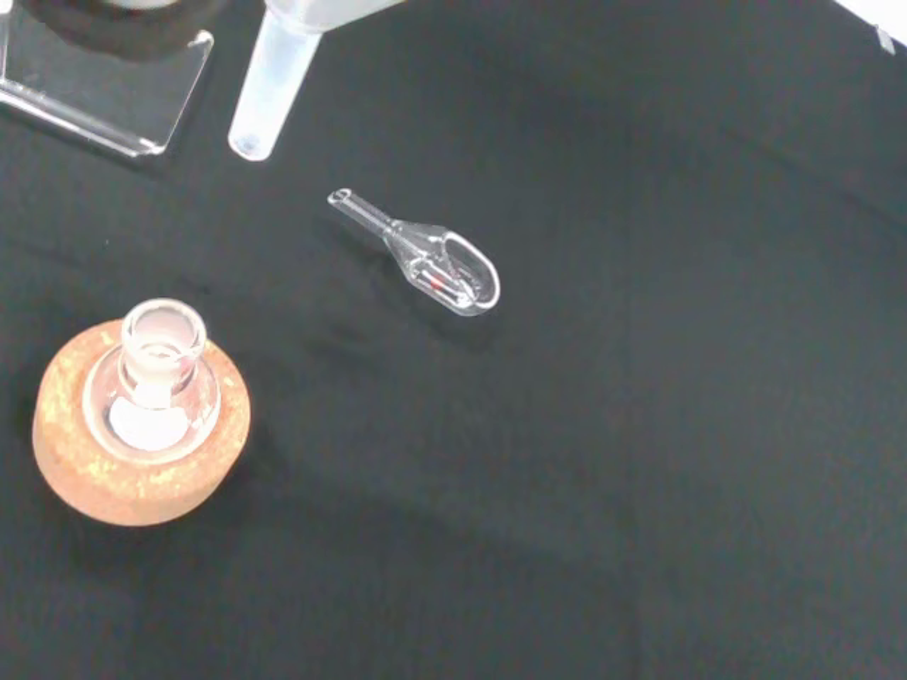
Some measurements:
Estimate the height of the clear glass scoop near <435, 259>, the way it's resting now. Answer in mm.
22 mm

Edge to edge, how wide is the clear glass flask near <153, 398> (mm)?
49 mm

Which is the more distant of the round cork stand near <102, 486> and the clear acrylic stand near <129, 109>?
The clear acrylic stand

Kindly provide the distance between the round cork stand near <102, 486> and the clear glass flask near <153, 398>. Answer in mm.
38 mm

